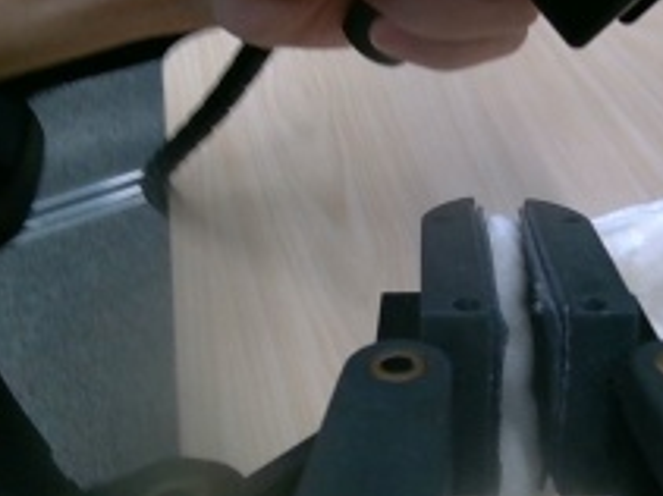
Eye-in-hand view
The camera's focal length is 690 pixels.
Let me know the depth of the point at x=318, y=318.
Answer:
Roughly 25.8 centimetres
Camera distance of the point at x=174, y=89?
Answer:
Roughly 37.3 centimetres
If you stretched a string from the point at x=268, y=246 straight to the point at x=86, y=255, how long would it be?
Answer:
Roughly 106.9 centimetres
